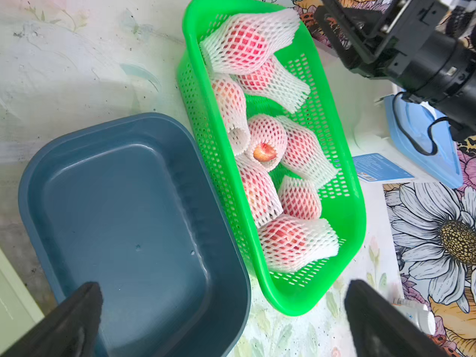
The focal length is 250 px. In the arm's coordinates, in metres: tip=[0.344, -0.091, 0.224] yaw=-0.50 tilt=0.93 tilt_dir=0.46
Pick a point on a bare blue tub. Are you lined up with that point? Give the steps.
Bare blue tub: pixel (127, 208)
Spot straight below the gripper: (100, 249)
Error right in the picture: about 0.023 m
Error up in the picture: about 0.040 m
Picture right, in the arm's axes = (cos(yaw), sin(yaw)) = (cos(-0.50), sin(-0.50)) = (0.878, -0.479)
Picture up, in the arm's axes = (-sin(yaw), cos(yaw)) = (0.479, 0.878)
Move = error right * picture right + error up * picture up = 0.023 * (0.878, -0.479) + 0.040 * (0.479, 0.878) = (0.039, 0.024) m
New position = tip + move = (0.344, -0.091) + (0.039, 0.024) = (0.383, -0.067) m
Length of the move = sqrt(0.039^2 + 0.024^2) = 0.046 m
Lined up (within 0.02 m)? 0.046 >= 0.02, so no
